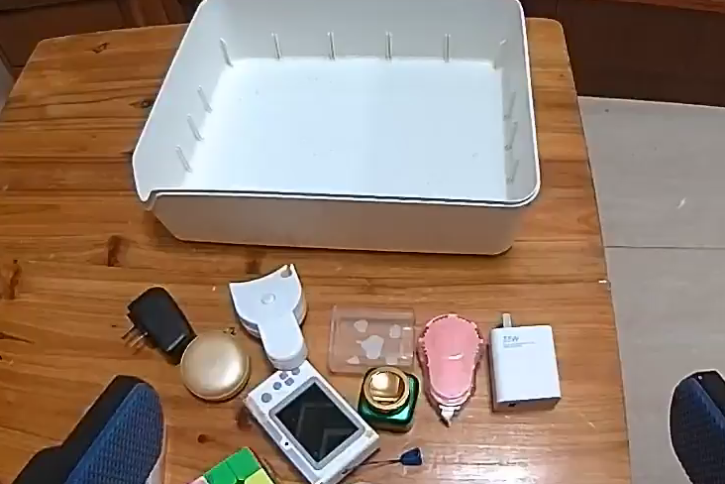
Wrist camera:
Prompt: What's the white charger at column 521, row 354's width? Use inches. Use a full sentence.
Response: For the white charger at column 521, row 354, the width is 1.8 inches.

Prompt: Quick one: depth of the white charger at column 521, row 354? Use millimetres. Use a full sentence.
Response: Measured from the camera, the white charger at column 521, row 354 is 404 millimetres away.

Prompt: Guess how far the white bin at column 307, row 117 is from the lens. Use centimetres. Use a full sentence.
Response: Seen from the camera, the white bin at column 307, row 117 lies at a depth of 56.0 centimetres.

